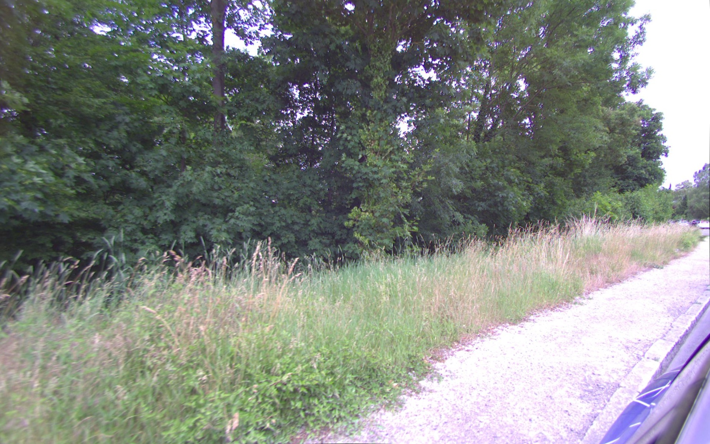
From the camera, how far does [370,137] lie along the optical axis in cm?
846

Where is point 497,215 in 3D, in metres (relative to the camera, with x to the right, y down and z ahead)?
(6.11, -0.11, 15.21)

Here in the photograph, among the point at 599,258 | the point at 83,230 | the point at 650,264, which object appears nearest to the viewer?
the point at 83,230

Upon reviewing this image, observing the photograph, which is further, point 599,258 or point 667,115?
point 667,115

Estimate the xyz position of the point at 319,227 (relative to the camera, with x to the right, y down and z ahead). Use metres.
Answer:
(-0.91, 0.29, 11.00)

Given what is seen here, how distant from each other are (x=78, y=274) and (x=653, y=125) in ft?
120

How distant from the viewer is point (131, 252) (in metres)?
7.28

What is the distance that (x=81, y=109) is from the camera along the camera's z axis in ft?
23.0

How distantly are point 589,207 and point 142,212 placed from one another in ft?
56.2

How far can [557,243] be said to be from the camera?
902 cm

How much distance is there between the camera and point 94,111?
7.20m

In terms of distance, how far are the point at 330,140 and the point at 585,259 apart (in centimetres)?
684

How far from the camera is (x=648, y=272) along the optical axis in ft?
29.5

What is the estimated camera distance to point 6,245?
678cm

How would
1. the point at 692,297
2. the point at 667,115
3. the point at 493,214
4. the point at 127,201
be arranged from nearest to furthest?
the point at 692,297 → the point at 127,201 → the point at 493,214 → the point at 667,115

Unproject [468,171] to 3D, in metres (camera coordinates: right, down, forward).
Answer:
(4.55, -1.73, 14.12)

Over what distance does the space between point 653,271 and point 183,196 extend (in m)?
11.4

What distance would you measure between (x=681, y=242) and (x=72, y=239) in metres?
20.3

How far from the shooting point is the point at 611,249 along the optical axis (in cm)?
943

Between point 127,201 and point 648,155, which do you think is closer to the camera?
point 127,201

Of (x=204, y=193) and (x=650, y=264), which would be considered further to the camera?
(x=650, y=264)

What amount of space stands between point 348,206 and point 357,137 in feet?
12.4

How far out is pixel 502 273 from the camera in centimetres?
569
